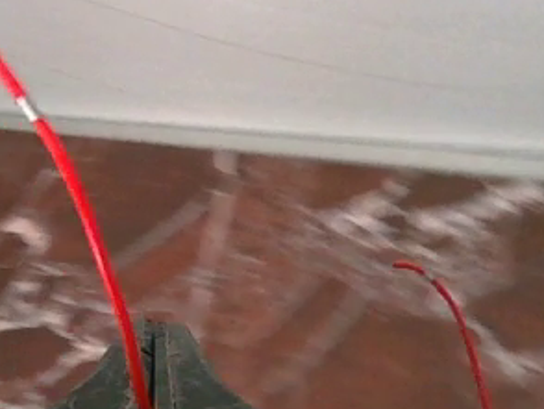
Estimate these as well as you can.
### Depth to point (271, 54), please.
I'd say 58.6 cm.

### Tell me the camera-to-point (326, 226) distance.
58.1 cm or so.

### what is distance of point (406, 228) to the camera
Estimated at 56.2 cm.

